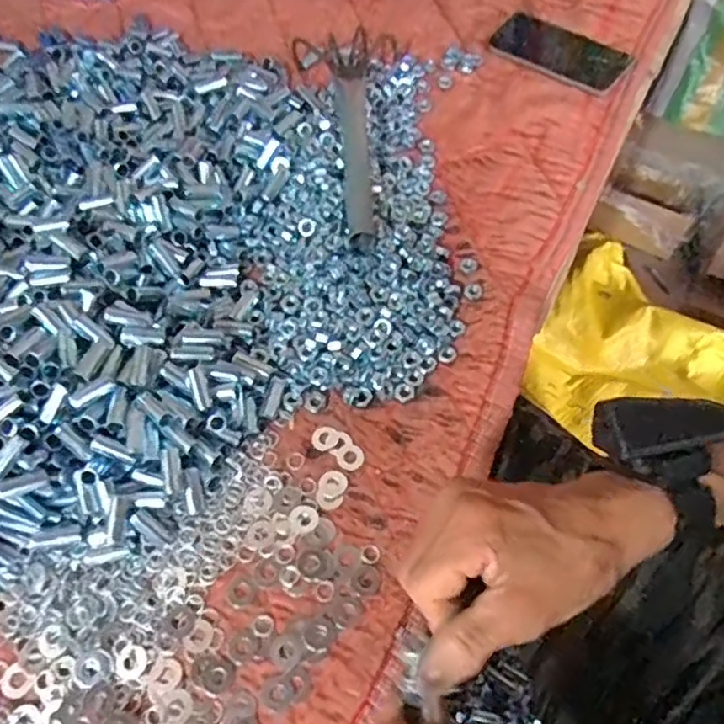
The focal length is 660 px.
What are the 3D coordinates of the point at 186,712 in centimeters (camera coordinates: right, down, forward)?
(-11.3, 22.6, 42.4)

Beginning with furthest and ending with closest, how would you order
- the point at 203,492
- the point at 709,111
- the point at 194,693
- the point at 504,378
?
the point at 709,111, the point at 504,378, the point at 203,492, the point at 194,693

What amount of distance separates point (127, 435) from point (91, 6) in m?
0.57

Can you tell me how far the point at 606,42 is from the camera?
725mm

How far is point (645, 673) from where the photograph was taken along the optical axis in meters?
0.50

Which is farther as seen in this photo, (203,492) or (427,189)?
(427,189)

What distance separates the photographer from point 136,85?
0.69 meters

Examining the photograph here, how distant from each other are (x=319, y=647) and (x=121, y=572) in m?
0.15

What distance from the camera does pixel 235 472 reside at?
50.6 cm

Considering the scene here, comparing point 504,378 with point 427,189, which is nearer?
point 504,378

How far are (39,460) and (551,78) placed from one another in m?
0.62

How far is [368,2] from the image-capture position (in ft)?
2.50

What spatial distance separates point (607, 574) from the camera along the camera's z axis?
319 mm

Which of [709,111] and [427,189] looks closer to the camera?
[427,189]

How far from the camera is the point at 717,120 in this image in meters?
0.99

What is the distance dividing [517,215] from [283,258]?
0.23 m

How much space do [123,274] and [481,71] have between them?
444mm

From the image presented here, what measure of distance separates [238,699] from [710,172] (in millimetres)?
1077

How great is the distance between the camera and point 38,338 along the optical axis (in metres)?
0.49

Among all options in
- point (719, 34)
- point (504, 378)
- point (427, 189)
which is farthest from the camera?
point (719, 34)

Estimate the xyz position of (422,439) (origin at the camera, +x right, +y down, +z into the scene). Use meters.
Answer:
(0.048, 0.062, 0.520)

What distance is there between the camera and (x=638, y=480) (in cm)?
34.7

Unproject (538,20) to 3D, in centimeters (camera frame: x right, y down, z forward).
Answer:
(19.9, -38.5, 74.2)
